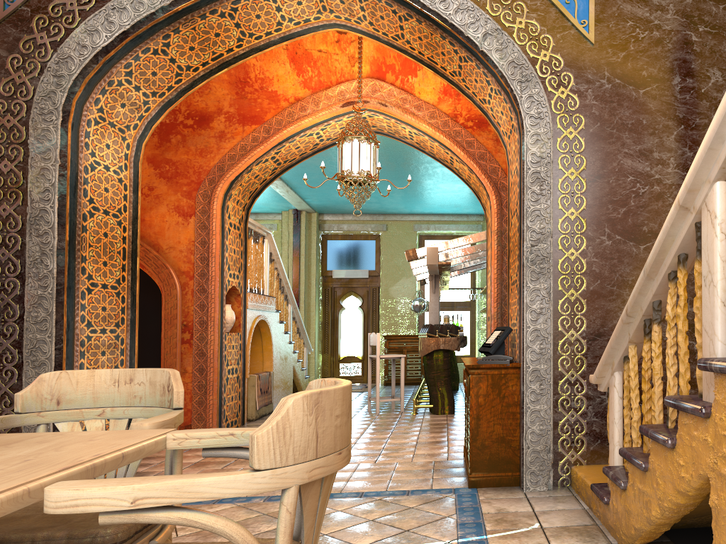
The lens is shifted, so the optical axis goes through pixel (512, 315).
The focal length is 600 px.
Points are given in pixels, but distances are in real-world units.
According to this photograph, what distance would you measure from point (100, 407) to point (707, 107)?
4.91m

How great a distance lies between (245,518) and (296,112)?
562cm

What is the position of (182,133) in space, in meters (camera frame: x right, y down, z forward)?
(-4.29, -2.37, 7.87)

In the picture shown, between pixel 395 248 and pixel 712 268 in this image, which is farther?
pixel 395 248

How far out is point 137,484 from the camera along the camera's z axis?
123 centimetres

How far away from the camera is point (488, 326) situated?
894cm

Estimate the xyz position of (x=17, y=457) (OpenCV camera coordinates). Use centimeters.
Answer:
(-125, 36, 154)

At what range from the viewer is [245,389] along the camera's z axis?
8.97 metres

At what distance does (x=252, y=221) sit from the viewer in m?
9.28

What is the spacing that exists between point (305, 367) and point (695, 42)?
10.6 metres

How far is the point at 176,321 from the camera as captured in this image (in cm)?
778

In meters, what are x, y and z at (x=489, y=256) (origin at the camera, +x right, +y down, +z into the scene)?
(-0.29, -0.86, 8.73)

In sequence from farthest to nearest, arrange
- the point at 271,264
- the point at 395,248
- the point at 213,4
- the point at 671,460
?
the point at 395,248, the point at 271,264, the point at 213,4, the point at 671,460

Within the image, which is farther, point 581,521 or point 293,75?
point 293,75

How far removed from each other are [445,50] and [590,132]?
158 cm

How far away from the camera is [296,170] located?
37.6 ft

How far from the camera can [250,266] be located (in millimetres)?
9517

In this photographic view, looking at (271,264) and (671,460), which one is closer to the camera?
(671,460)

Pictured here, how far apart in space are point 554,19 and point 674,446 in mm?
3953

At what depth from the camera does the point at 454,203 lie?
14.6m

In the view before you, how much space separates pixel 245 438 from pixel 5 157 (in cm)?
445

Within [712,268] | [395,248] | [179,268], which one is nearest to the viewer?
[712,268]

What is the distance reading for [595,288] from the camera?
5131mm
